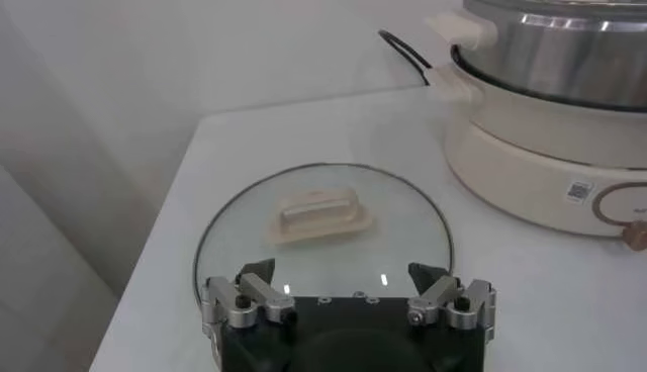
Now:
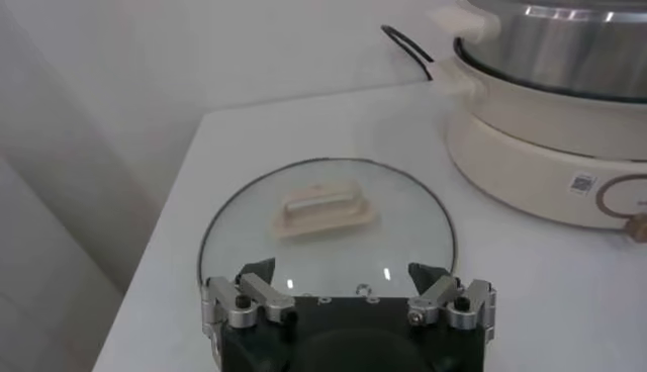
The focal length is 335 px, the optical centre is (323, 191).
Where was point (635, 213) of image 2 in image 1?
[632, 221]
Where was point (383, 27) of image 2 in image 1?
[381, 32]
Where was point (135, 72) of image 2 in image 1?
[133, 75]
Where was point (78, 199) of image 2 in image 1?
[74, 202]
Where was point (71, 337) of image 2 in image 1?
[64, 342]
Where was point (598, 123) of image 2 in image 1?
[595, 131]
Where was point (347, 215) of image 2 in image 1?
[344, 221]
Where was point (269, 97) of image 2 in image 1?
[267, 101]
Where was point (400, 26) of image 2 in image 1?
[398, 32]
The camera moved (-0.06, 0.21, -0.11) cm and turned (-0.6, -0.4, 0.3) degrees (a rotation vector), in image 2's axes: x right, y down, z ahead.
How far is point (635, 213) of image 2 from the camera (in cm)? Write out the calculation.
Match in image 1: (632, 221)
Lens distortion: small
Without the rotation = (632, 221) rotated by (0.6, 0.4, -0.3) degrees = (636, 216)
Disparity in y = 216 - 213 = 3 px, too small to triangulate
Estimated depth ~ 30.8 cm
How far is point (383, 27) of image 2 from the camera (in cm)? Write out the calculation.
Match in image 1: (381, 32)
Lens distortion: small
Without the rotation = (381, 32) rotated by (0.6, 0.4, -0.3) degrees = (383, 27)
Disparity in x = 383 - 383 = 0 px, too small to triangulate
Estimated depth ~ 56.7 cm
